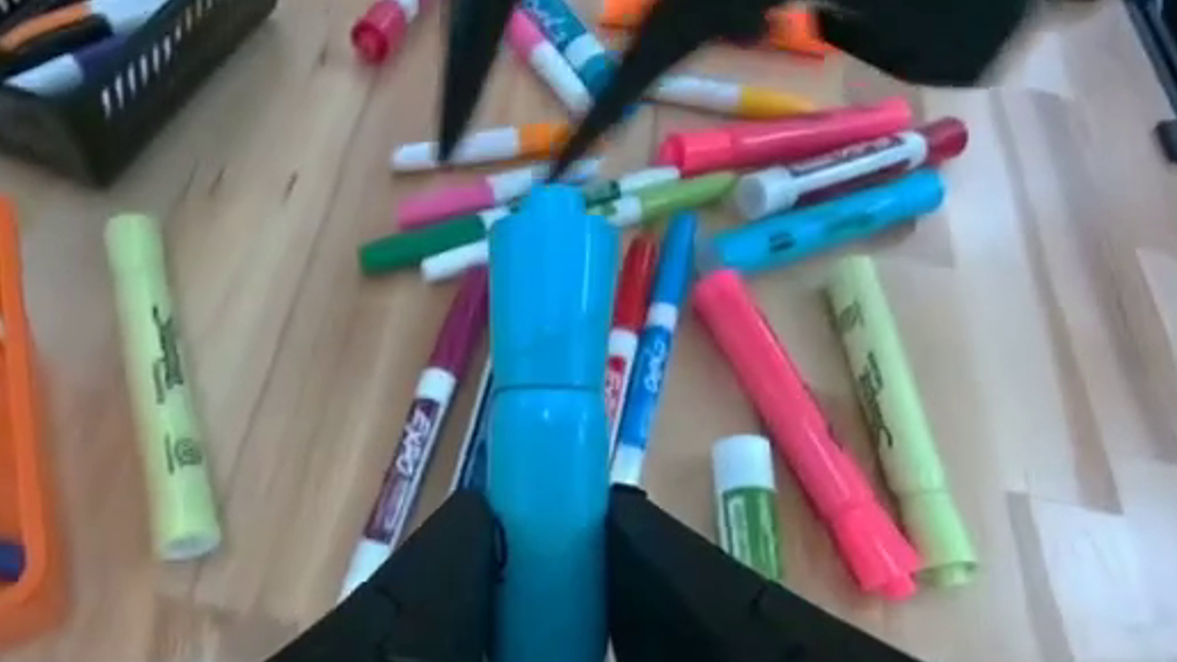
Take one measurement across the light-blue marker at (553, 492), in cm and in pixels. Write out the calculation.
Physical size ≈ 1.6 cm
Edges: (486, 491), (607, 494)
Size in the image = sqrt((607 - 486)^2 + (494 - 491)^2) = 121 px
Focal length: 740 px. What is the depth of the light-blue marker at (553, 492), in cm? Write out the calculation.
Depth = focal length * physical size / size in the image = 740 * 1.6 / 121 = 9.8 cm
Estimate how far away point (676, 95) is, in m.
0.327
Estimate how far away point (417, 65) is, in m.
0.324
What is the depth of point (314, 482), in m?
0.225
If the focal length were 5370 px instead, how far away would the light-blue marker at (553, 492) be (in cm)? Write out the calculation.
Depth = focal length * physical size / size in the image = 5370 * 1.6 / 121 = 71.0 cm
